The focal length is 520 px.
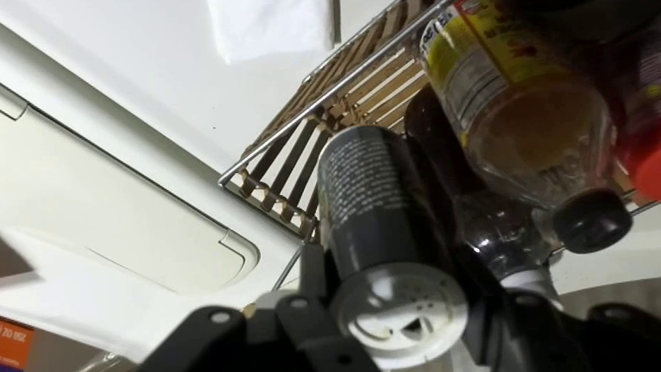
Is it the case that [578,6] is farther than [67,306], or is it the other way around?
[67,306]

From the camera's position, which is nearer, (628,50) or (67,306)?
(628,50)

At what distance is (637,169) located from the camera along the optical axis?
32.1 cm

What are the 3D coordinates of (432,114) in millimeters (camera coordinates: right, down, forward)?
(67, -48, 354)

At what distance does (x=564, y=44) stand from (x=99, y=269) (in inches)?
17.55

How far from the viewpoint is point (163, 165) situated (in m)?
0.413

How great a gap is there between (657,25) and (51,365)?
2.410 ft

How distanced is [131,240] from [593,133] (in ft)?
1.259

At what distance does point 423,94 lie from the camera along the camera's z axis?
1.215ft

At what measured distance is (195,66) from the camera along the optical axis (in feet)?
1.193

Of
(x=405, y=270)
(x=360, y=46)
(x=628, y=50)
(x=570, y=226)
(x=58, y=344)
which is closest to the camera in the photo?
(x=405, y=270)

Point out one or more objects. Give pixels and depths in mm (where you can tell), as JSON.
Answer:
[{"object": "clear bottle", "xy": [532, 120]}, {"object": "dark container", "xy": [370, 205], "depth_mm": 167}]

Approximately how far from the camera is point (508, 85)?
0.876 ft

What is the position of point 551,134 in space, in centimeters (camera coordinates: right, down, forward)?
(10.9, -2.5, 26.7)

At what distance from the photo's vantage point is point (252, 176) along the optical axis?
0.329m

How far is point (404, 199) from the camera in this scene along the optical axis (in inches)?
6.61

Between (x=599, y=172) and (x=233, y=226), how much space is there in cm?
31.7

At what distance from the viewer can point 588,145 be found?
10.42 inches
